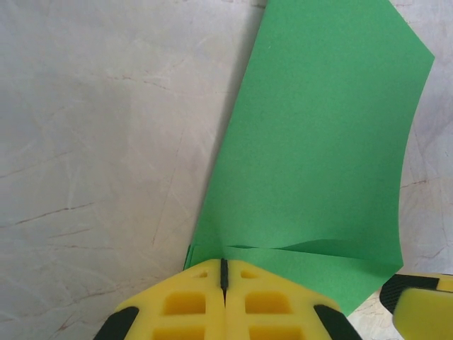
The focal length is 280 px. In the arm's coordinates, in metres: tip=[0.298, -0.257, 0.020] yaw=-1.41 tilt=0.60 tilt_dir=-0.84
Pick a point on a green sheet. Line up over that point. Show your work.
Green sheet: at (318, 142)
Going straight down, the gripper lands at: (220, 272)
Gap right in the picture: about 0.043 m
Gap up in the picture: about 0.044 m
Picture right, in the arm's axes = (cos(yaw), sin(yaw)) = (cos(-1.41), sin(-1.41)) = (0.160, -0.987)
Picture up, in the arm's axes = (-sin(yaw), cos(yaw)) = (0.987, 0.160)
Move = gap right * picture right + gap up * picture up = 0.043 * (0.160, -0.987) + 0.044 * (0.987, 0.160) = (0.050, -0.035) m
Target = tip + move = (0.298, -0.257) + (0.050, -0.035) = (0.348, -0.292) m
Length of the move = sqrt(0.050^2 + (-0.035)^2) = 0.061 m
Already lined up (within 0.02 m)? 0.061 >= 0.02, so no
